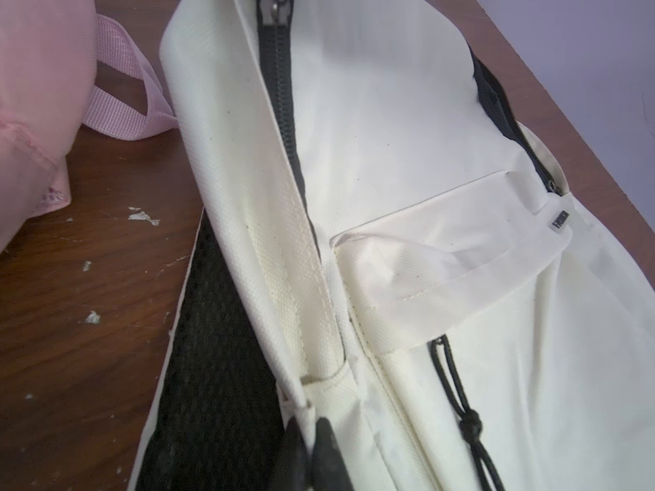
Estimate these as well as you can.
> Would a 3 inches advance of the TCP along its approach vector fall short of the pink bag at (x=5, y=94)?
no
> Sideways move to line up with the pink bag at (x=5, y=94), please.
Close to 0.102 meters to the left.
